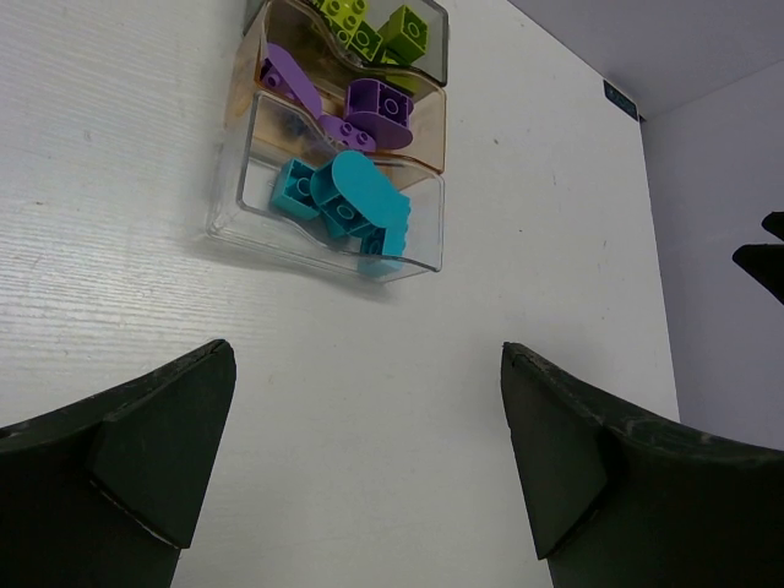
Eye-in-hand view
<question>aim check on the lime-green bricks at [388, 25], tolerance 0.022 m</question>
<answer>Nope.</answer>
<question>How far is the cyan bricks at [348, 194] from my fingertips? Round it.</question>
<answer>0.20 m.</answer>
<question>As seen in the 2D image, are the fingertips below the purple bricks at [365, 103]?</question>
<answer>Yep.</answer>
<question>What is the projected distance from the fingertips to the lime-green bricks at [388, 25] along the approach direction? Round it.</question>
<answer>0.37 m.</answer>
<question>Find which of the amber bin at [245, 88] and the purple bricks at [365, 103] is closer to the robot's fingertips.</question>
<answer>The amber bin.</answer>
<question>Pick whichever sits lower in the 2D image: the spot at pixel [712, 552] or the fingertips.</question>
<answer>The spot at pixel [712, 552].</answer>
